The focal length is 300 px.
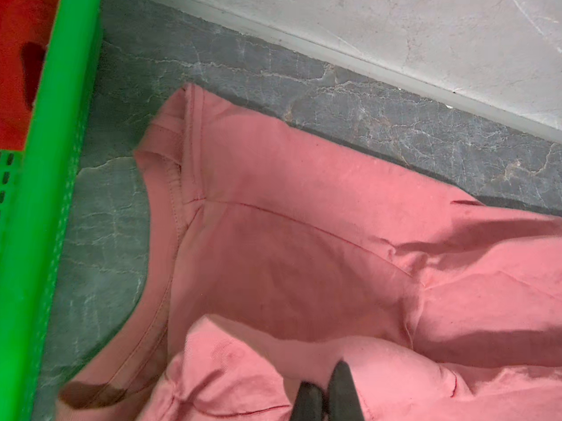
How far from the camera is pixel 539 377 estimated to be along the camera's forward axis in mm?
236

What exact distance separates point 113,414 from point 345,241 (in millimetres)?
193

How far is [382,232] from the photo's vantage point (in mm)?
262

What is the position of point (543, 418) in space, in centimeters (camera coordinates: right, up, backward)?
(25.0, -18.6, -24.4)

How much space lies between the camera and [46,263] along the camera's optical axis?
0.139m

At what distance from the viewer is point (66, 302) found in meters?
0.219

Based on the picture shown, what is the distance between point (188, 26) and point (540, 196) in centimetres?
40.8

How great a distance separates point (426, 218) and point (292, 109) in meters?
0.158

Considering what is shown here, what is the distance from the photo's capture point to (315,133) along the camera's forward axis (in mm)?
275

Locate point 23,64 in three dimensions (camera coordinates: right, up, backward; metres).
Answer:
(-0.133, 0.072, -0.183)

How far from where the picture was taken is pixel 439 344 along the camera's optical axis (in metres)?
0.250

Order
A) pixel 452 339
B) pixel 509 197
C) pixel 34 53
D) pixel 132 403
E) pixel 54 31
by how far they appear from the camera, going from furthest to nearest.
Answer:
1. pixel 509 197
2. pixel 452 339
3. pixel 132 403
4. pixel 34 53
5. pixel 54 31

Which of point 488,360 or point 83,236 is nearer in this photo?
point 83,236

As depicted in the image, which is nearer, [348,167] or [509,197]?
[348,167]

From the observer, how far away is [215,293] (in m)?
0.234

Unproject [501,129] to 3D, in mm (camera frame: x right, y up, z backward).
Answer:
(261, 90, -319)

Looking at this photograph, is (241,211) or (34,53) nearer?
(34,53)

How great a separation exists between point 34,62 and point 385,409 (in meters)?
0.310

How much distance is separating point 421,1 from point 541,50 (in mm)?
142

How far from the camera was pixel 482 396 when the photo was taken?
234 millimetres

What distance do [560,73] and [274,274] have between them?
0.368 metres

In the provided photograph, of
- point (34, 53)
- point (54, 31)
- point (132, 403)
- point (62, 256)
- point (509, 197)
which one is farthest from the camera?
point (509, 197)

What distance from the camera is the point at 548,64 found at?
0.281 meters
